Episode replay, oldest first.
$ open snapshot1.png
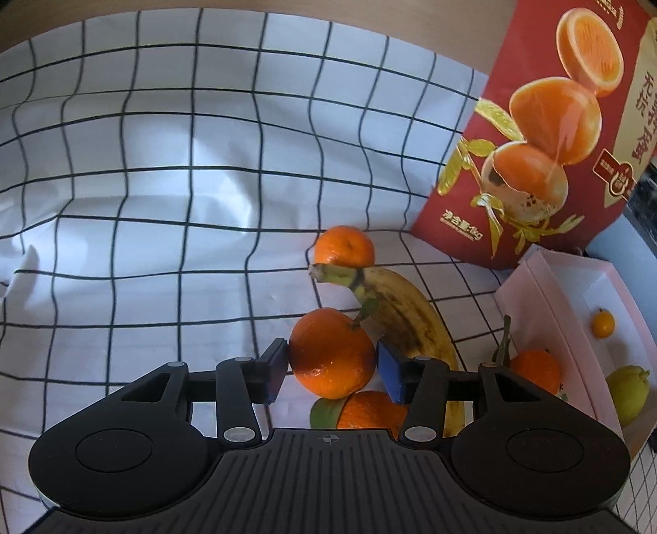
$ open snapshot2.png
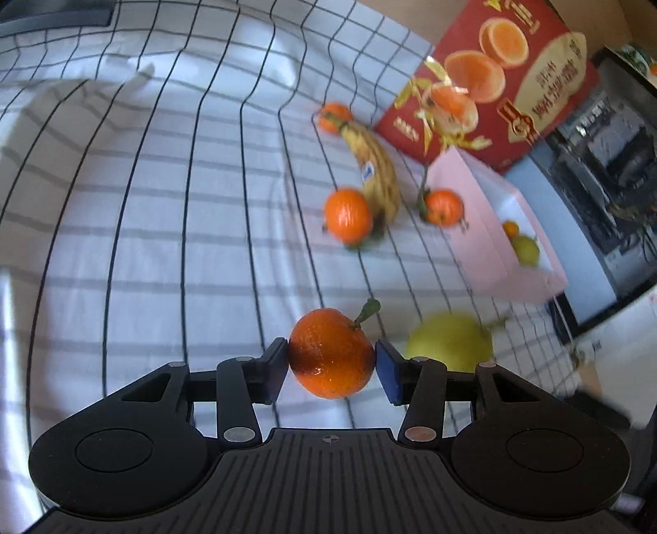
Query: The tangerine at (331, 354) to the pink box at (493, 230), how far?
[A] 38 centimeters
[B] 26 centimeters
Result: B
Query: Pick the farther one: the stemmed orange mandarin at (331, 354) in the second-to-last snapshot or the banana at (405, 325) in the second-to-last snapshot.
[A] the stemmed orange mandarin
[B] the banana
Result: B
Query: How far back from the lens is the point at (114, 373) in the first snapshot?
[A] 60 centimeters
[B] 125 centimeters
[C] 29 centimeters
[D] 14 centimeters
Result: D
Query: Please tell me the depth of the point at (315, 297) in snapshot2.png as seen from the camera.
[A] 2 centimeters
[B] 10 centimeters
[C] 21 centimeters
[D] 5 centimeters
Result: C
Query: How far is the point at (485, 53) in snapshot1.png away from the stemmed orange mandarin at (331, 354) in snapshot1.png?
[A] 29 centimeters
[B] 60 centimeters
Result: A
